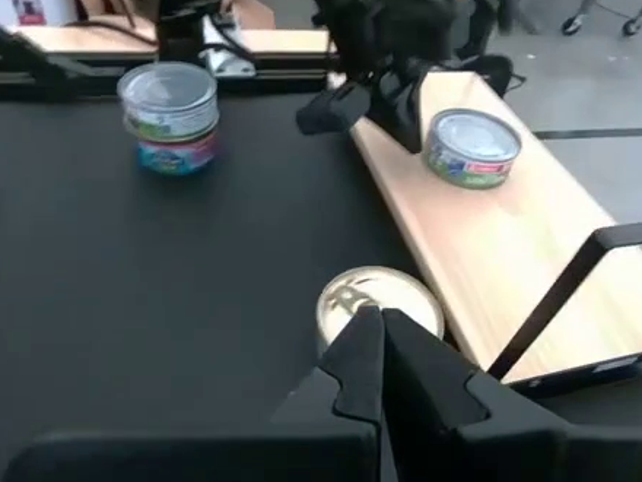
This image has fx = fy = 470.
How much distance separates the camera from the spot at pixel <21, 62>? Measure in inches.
Approximately 20.2 inches.
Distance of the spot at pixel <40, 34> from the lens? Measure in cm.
Approximately 63.0 centimetres.
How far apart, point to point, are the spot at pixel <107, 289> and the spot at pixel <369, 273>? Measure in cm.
Approximately 19.9 centimetres.
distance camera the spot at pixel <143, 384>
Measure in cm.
Approximately 31.4 centimetres.
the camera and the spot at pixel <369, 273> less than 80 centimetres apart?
Yep.
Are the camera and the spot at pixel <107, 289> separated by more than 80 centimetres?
Nope.
